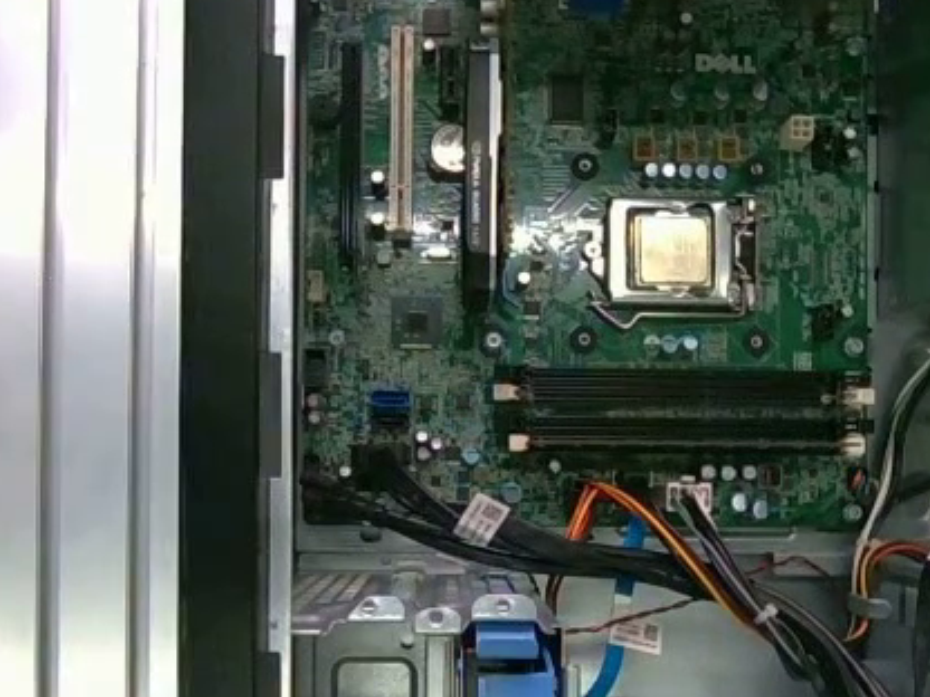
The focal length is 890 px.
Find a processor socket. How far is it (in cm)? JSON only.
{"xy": [676, 255], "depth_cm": 38.0}
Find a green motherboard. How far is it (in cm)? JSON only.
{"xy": [700, 115], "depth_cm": 38.3}
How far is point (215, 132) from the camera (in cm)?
22.0
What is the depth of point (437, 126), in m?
0.376
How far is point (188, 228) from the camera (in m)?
0.219
